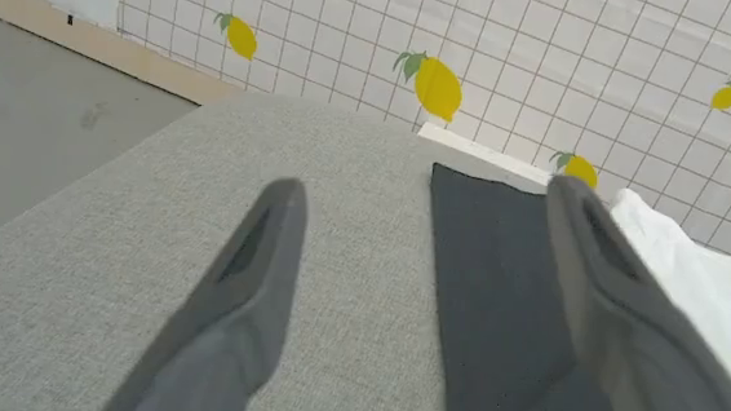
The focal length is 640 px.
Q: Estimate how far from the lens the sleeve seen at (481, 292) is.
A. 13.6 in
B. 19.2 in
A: A
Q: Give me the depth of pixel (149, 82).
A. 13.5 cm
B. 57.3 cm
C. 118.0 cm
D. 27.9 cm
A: C
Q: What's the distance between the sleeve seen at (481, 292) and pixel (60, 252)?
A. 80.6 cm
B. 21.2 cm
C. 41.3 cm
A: B
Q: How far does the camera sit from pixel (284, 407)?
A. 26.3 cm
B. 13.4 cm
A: A
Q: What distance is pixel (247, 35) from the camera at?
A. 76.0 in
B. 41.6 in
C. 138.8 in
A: B
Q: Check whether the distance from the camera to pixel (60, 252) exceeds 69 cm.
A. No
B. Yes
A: A
